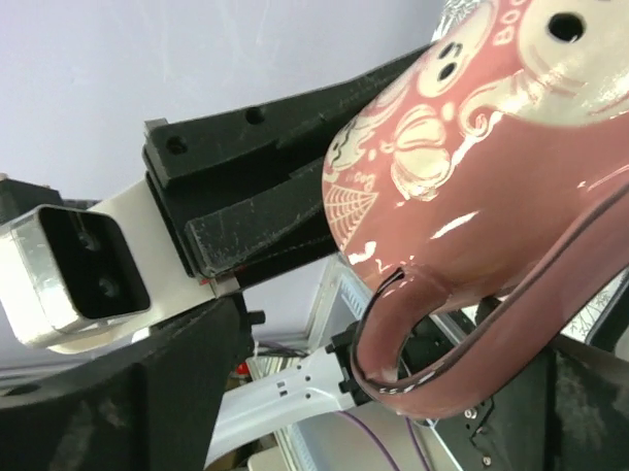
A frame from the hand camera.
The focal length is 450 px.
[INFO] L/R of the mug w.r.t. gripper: right
